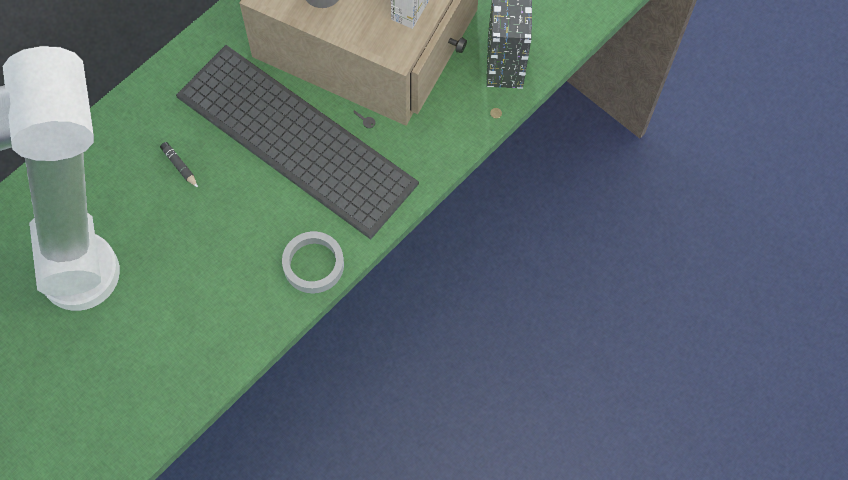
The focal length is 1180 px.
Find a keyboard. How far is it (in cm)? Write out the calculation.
Position in the image: (298, 141)
Edge pixels: (202, 69), (395, 210)
Apparent size = sqrt((395 - 202)^2 + (210 - 69)^2) = 239 px
Real size: about 43.2 cm
Distance = focal length * real size / apparent size = 1180 * 43.2 / 239 = 213.3 cm
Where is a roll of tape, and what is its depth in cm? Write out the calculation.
Position in the image: (302, 242)
Edge pixels: (282, 262), (343, 262)
Apparent size = 343 - 282 = 61 px
Real size: about 9.9 cm
Distance = focal length * real size / apparent size = 1180 * 9.9 / 61 = 191.5 cm
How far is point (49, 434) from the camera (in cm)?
182.9
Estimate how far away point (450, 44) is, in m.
2.04
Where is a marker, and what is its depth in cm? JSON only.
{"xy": [178, 163], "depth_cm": 199.3}
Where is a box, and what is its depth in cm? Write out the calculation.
Position in the image: (508, 43)
Edge pixels: (488, 43), (530, 44)
Apparent size = sqrt((530 - 488)^2 + (44 - 43)^2) = 42 px
Real size: about 6.9 cm
Distance = focal length * real size / apparent size = 1180 * 6.9 / 42 = 193.9 cm
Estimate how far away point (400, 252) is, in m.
2.84
